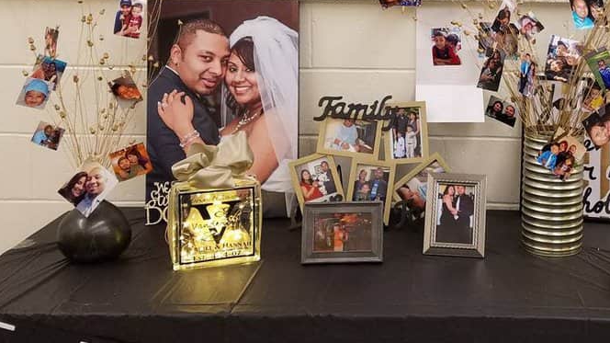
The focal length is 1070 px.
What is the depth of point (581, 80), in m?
2.540
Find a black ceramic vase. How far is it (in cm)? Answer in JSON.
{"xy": [94, 234], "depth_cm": 243.2}
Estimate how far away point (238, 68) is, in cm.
276.0
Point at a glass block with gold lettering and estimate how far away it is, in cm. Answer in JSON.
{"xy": [214, 223], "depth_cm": 245.3}
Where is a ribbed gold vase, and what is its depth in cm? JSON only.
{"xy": [549, 205], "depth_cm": 249.6}
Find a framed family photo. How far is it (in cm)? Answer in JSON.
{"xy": [456, 215], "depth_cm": 251.6}
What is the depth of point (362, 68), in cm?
281.5
